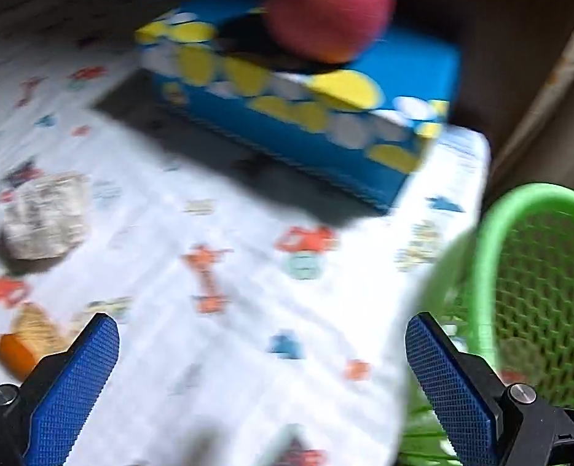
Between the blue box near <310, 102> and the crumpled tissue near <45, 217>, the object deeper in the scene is the blue box.
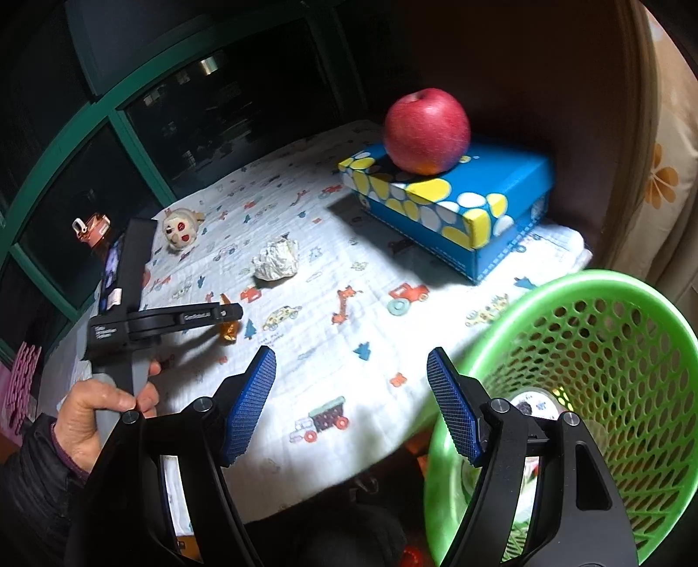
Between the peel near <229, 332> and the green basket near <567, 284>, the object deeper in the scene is the peel.
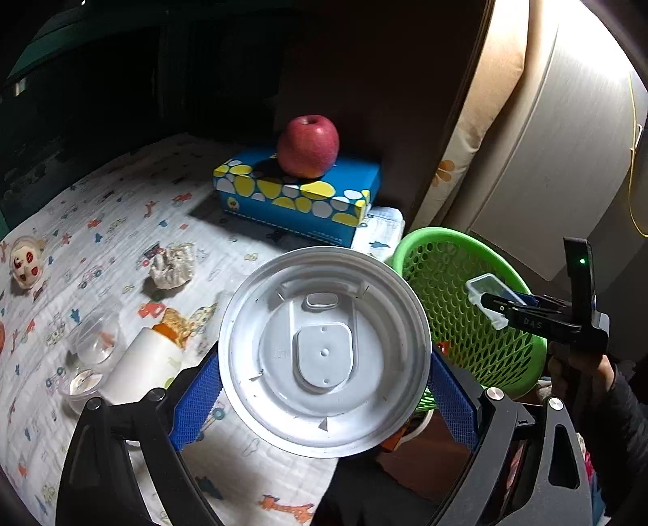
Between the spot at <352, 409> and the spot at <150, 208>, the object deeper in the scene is the spot at <150, 208>.
